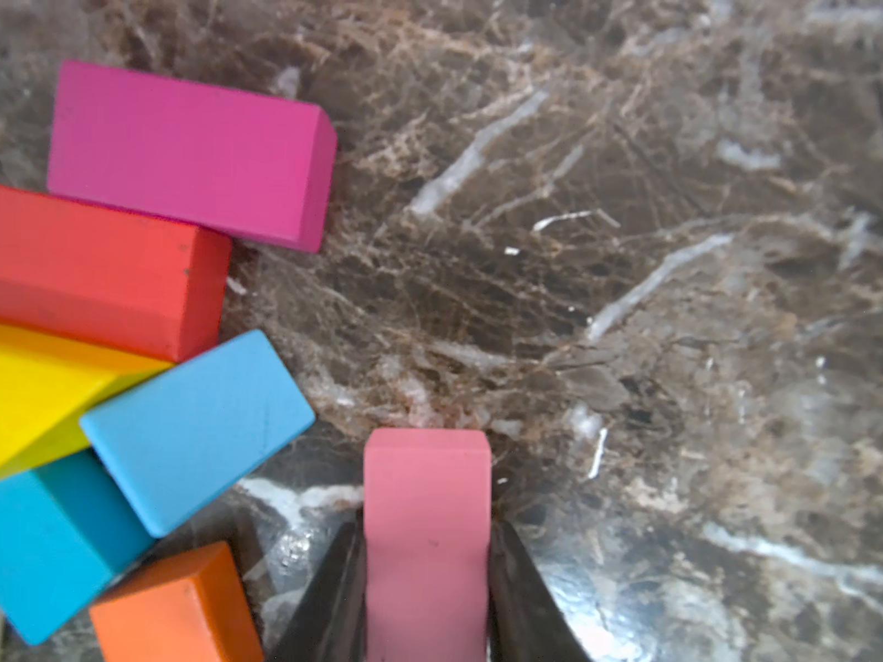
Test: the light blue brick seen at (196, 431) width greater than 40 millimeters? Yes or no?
No.

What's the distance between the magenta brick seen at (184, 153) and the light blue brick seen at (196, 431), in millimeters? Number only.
58

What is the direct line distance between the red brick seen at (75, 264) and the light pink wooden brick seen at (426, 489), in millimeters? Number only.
92

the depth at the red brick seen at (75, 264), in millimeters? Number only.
82

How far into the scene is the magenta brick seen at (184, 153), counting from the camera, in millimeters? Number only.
82

